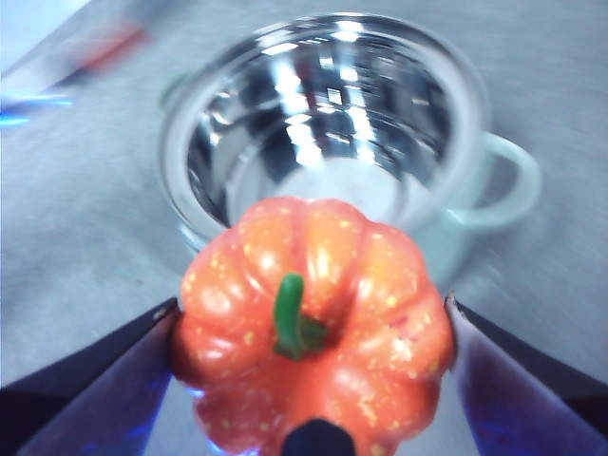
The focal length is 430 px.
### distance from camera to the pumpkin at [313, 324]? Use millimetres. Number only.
99

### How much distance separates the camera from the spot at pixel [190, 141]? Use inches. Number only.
14.1

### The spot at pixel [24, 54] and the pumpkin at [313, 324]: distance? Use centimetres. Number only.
83.2

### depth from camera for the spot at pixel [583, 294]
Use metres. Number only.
0.345

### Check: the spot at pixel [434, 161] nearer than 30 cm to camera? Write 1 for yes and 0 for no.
0

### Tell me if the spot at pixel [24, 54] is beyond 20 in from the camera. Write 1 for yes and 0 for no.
1

